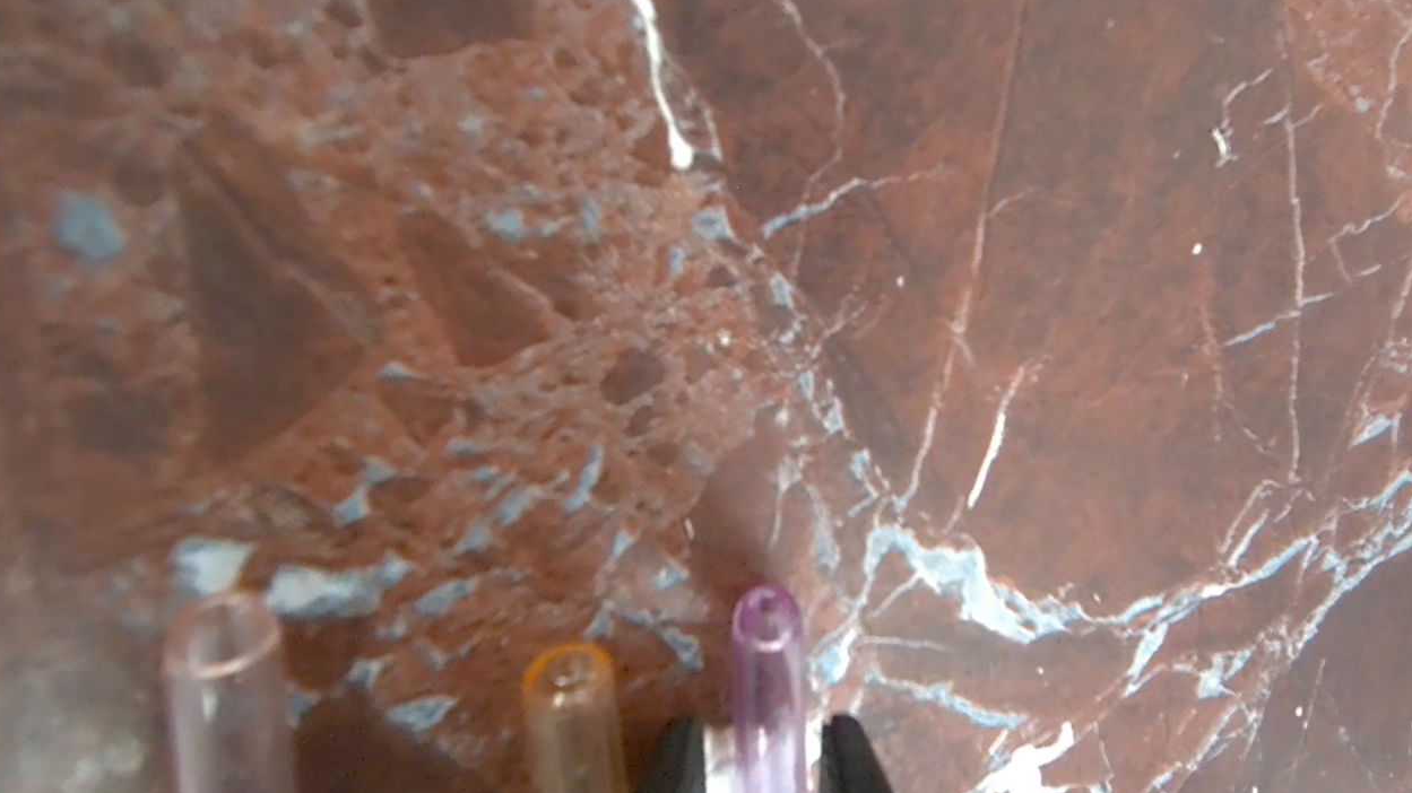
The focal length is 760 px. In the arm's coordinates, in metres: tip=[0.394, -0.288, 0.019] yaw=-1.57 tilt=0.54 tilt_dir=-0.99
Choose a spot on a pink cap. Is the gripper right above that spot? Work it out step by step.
Pink cap: pixel (224, 731)
Where the gripper would land: (745, 737)
Error right in the picture ≈ -0.055 m
Error up in the picture ≈ 0.017 m
Picture right, in the arm's axes = (cos(yaw), sin(yaw)) = (cos(-1.57), sin(-1.57)) = (0.001, -1.000)
Picture up, in the arm's axes = (-sin(yaw), cos(yaw)) = (1.000, 0.001)
Move = error right * picture right + error up * picture up = -0.055 * (0.001, -1.000) + 0.017 * (1.000, 0.001) = (0.017, 0.055) m
Goal = tip + move = (0.394, -0.288) + (0.017, 0.055) = (0.411, -0.233) m
Distance to move = sqrt(0.017^2 + 0.055^2) = 0.058 m
Lined up (within 0.02 m)? 0.058 >= 0.02, so no
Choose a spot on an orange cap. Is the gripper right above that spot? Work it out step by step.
Orange cap: pixel (573, 731)
Where the gripper would land: (745, 737)
Error right in the picture ≈ -0.022 m
Error up in the picture ≈ 0.007 m
Picture right, in the arm's axes = (cos(yaw), sin(yaw)) = (cos(-1.57), sin(-1.57)) = (0.001, -1.000)
Picture up, in the arm's axes = (-sin(yaw), cos(yaw)) = (1.000, 0.001)
Move = error right * picture right + error up * picture up = -0.022 * (0.001, -1.000) + 0.007 * (1.000, 0.001) = (0.007, 0.022) m
Goal = tip + move = (0.394, -0.288) + (0.007, 0.022) = (0.401, -0.266) m
Distance to move = sqrt(0.007^2 + 0.022^2) = 0.023 m
Lined up (within 0.02 m)? 0.023 >= 0.02, so no
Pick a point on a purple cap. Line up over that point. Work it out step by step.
Purple cap: pixel (767, 685)
Where the gripper would land: (745, 737)
Error right in the picture ≈ 0.003 m
Error up in the picture ≈ 0.006 m
Picture right, in the arm's axes = (cos(yaw), sin(yaw)) = (cos(-1.57), sin(-1.57)) = (0.001, -1.000)
Picture up, in the arm's axes = (-sin(yaw), cos(yaw)) = (1.000, 0.001)
Move = error right * picture right + error up * picture up = 0.003 * (0.001, -1.000) + 0.006 * (1.000, 0.001) = (0.006, -0.003) m
Goal = tip + move = (0.394, -0.288) + (0.006, -0.003) = (0.400, -0.291) m
Distance to move = sqrt(0.006^2 + (-0.003)^2) = 0.007 m
Lined up before moving (within 0.02 m)? 0.007 < 0.02, so yes
